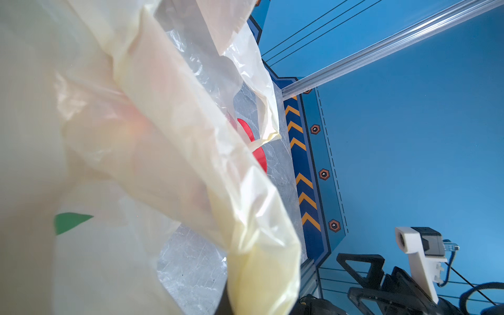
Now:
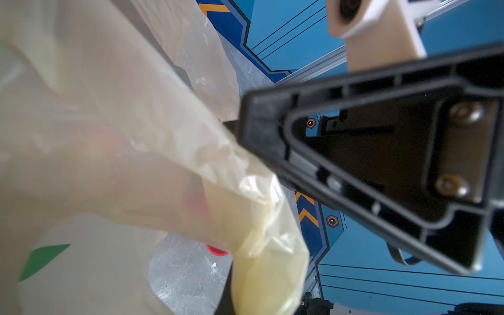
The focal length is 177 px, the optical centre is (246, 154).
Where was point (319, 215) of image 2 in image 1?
[321, 220]
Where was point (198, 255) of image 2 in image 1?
[210, 249]
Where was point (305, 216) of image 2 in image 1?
[307, 220]
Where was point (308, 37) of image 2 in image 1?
[316, 47]
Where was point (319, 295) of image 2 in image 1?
[319, 297]
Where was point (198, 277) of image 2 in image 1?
[210, 270]
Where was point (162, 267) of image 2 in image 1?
[179, 256]
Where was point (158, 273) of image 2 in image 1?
[176, 262]
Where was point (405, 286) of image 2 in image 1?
hidden
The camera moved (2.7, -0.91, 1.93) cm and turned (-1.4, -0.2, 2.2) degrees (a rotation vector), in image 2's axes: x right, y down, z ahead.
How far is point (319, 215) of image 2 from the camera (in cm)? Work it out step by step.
Match in image 1: (321, 220)
Lens distortion: small
Corrected for the turn = (321, 220) rotated by (1.4, 0.2, -2.2) degrees = (323, 212)
Disparity in x = 323 - 319 = 4 px, too small to triangulate
Estimated depth ≈ 72.9 cm
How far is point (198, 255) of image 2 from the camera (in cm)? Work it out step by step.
Match in image 1: (210, 249)
Lens distortion: small, but non-square pixels can throw off triangulation
Estimated depth ≈ 31.9 cm
